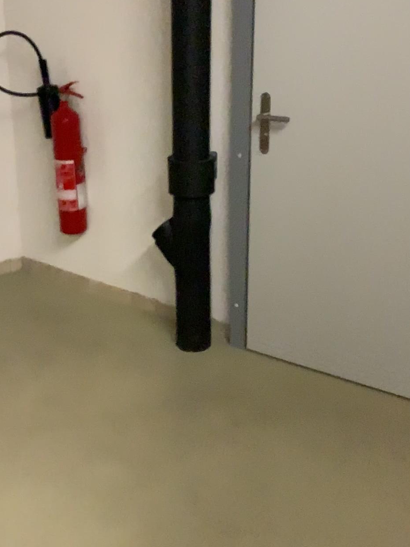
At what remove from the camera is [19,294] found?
358 cm

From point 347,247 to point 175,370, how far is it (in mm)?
851

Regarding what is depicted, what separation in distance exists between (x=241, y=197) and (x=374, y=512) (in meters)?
1.30

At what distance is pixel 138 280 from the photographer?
11.2ft

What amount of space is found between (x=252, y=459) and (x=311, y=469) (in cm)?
19

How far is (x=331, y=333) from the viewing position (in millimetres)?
2819

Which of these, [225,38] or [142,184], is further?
[142,184]

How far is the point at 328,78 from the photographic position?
8.14ft

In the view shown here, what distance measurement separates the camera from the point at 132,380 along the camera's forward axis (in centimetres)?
285

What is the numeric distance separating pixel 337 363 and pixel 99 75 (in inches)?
64.4

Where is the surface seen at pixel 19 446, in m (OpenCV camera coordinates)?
(-0.63, 0.58, 2.44)

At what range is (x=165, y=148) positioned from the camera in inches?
120

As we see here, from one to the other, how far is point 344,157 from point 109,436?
1.28 metres

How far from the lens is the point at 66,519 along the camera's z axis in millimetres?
2124

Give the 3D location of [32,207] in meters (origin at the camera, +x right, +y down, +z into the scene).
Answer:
(-0.92, -0.35, 3.74)

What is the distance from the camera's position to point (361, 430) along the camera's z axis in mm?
2548

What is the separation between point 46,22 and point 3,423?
187 centimetres

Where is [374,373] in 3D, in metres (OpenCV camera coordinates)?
(0.64, 0.37, 2.77)

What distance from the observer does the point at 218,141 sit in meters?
2.87
